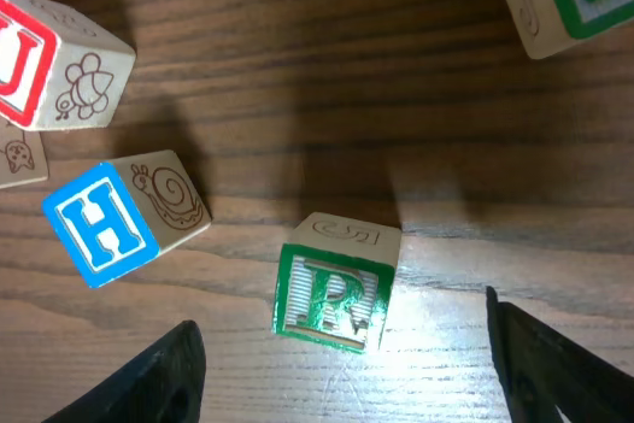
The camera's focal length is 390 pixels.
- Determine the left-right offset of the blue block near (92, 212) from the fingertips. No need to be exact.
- left by 0.07 metres
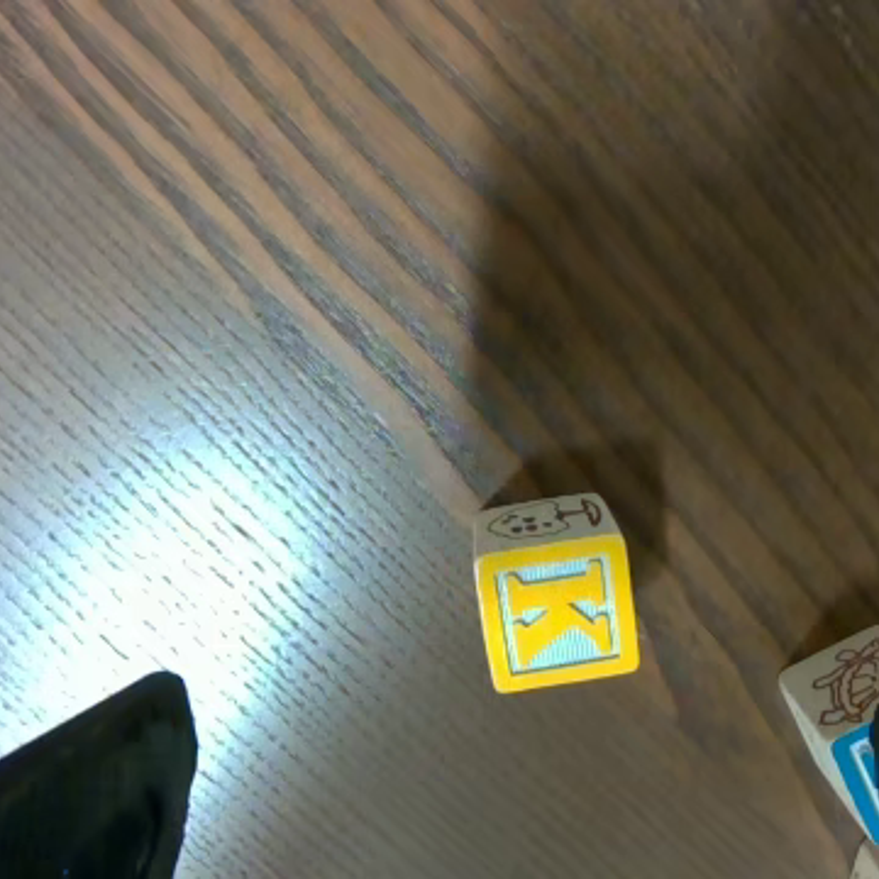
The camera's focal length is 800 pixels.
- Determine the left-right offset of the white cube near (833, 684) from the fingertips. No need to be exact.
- right by 0.07 metres
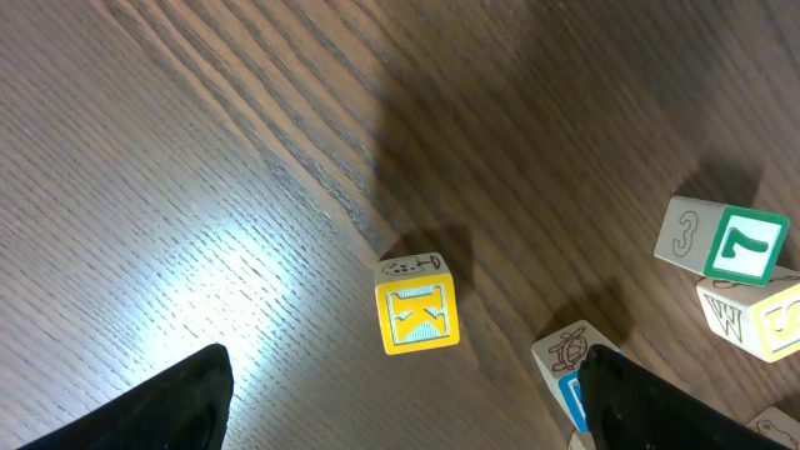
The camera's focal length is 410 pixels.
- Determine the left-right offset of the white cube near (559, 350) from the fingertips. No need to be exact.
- right by 0.07 metres
